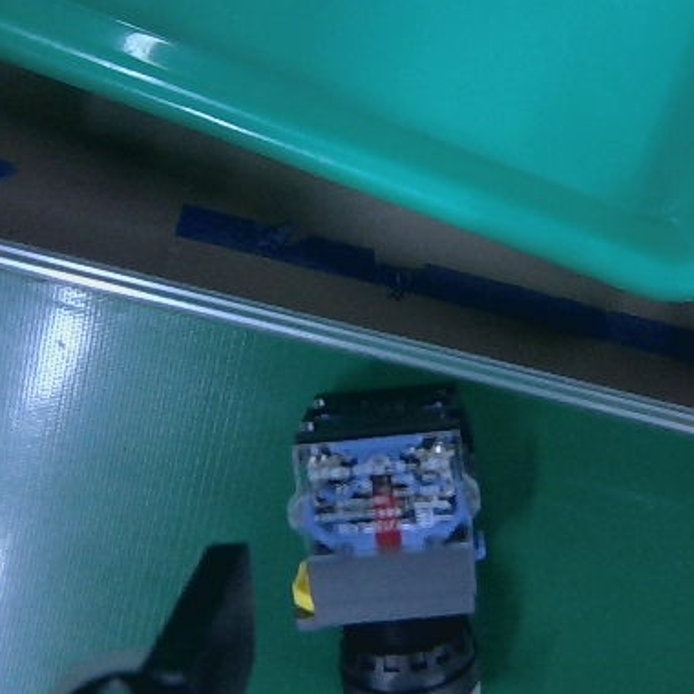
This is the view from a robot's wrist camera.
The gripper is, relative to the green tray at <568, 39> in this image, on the left.
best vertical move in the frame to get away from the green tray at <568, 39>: down
